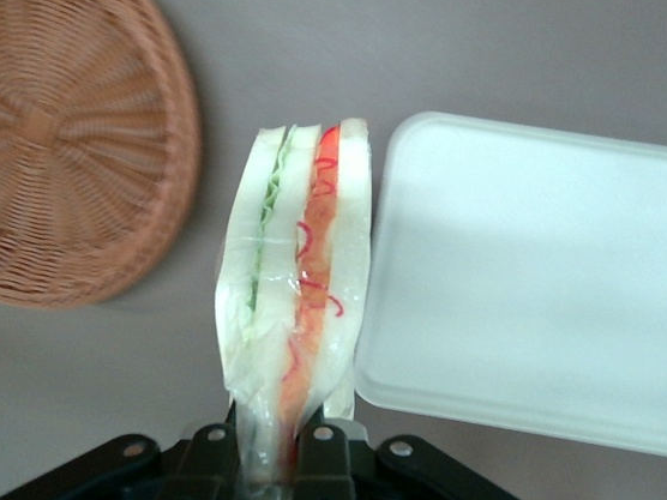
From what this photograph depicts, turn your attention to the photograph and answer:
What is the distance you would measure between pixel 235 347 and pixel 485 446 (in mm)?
401

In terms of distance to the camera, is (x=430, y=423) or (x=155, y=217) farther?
(x=430, y=423)

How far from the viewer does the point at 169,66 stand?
32.0cm

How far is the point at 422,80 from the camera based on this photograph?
37.1 cm

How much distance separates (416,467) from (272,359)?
47 mm

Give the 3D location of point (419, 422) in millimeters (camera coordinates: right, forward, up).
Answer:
(82, 451, -167)

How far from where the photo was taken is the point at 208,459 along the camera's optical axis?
10.5 centimetres

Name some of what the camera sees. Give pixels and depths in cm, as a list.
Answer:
- reddish-brown wicker basket [44, 134]: 38.0 cm
- cream tray [544, 279]: 40.4 cm
- sandwich [296, 279]: 13.9 cm

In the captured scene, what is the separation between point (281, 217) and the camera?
0.150 metres

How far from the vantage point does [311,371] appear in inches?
5.05

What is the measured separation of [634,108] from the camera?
1.207ft

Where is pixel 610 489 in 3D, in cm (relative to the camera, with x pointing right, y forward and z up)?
(26.8, 45.8, -23.3)

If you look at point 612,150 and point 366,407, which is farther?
point 366,407

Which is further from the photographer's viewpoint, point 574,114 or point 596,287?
point 596,287

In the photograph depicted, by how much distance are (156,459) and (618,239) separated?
401mm

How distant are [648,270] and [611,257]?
0.109ft

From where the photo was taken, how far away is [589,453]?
0.449m

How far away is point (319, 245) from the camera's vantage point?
0.474 ft
